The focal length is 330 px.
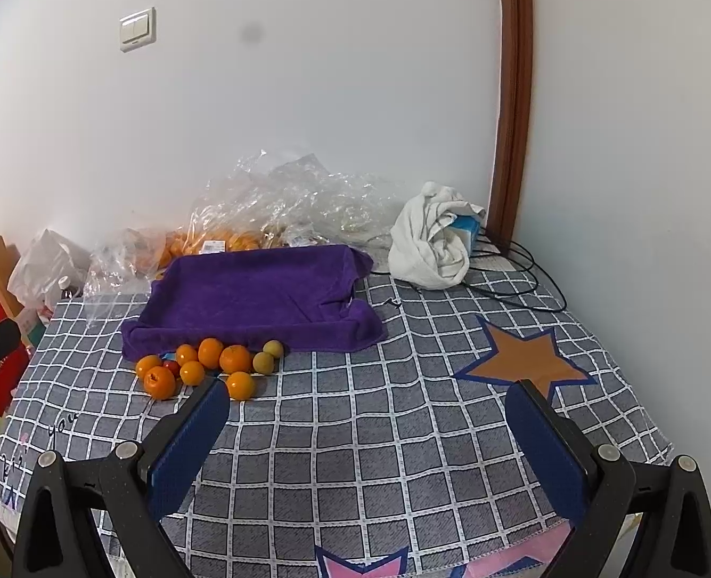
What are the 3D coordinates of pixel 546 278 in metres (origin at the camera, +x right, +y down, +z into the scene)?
(0.389, -0.022, 0.592)

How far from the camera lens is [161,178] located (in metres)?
0.61

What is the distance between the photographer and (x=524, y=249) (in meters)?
0.66

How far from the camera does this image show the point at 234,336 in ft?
1.33

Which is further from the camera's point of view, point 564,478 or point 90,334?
point 90,334

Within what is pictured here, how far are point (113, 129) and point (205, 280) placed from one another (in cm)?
43.8

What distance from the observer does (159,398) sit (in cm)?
33.6

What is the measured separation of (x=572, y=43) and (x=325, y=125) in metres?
0.52

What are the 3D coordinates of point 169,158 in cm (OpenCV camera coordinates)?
(-40.5, -28.1, 58.9)

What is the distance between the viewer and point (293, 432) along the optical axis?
0.32 metres

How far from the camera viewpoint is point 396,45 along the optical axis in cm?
52.6

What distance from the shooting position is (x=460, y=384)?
36.2 centimetres

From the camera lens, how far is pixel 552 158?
52.8cm

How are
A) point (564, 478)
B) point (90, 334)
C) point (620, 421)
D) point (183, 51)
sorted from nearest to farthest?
point (564, 478)
point (620, 421)
point (90, 334)
point (183, 51)

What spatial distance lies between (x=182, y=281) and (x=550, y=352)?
1.996 feet

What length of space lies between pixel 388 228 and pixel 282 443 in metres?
0.47
